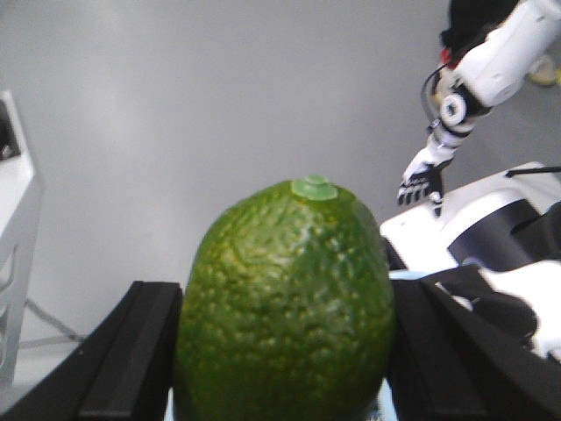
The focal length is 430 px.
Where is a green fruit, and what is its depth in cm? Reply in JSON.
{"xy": [287, 324], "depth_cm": 9.4}
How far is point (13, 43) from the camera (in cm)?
159.9
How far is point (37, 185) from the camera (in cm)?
62.3
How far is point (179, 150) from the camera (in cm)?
142.9
